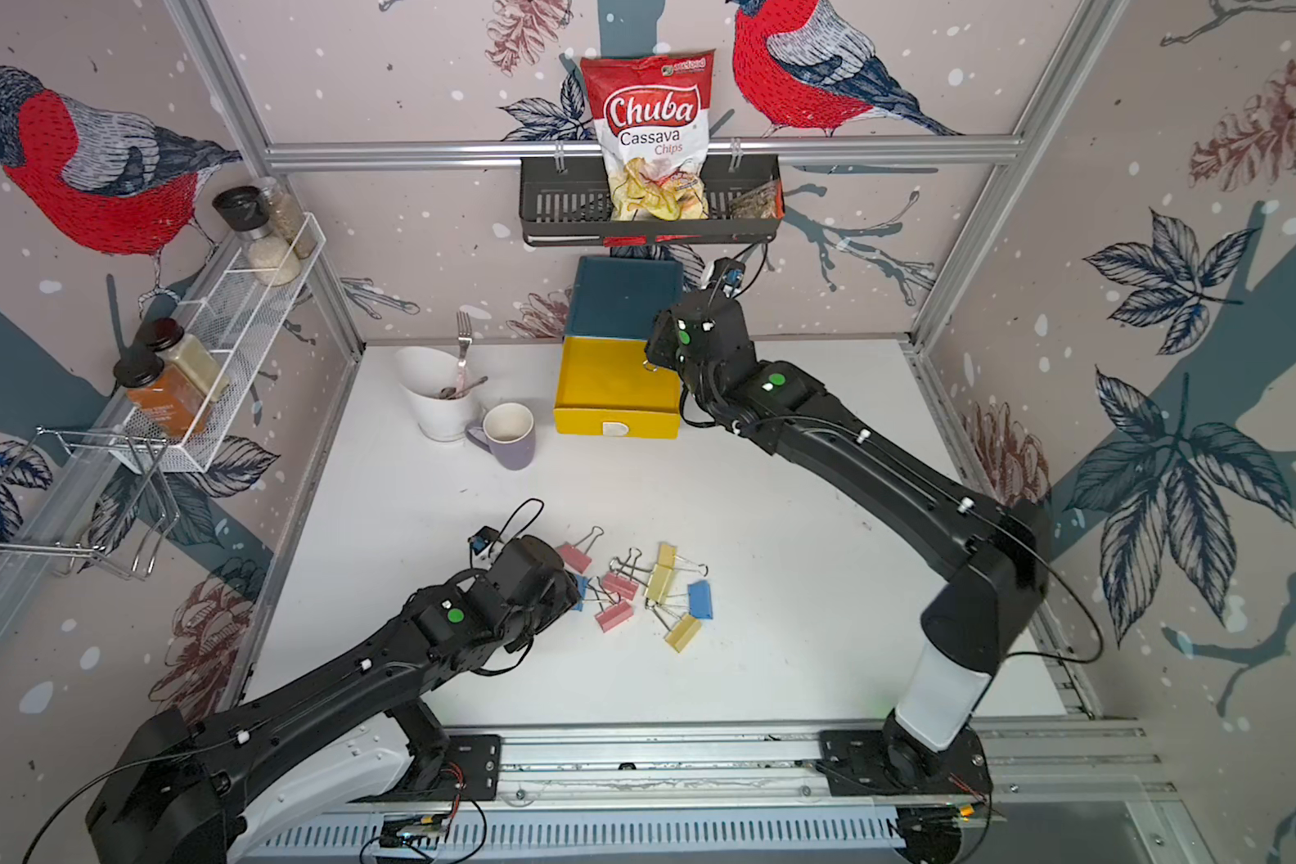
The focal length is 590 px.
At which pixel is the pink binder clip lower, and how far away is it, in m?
(607, 618), 0.858 m
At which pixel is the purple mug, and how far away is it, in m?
(508, 429), 1.015 m
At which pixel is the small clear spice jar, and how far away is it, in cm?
(289, 222), 86.9 cm
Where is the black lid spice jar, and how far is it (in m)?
(272, 259), 0.842 m
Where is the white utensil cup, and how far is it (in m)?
(429, 377), 1.053 m
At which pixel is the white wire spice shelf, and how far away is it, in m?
(245, 293), 0.865 m
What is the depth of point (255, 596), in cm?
94.2
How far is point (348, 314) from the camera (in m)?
1.21
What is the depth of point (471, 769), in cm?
74.1
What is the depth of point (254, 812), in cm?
47.7
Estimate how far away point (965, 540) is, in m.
0.46
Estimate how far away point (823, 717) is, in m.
0.79
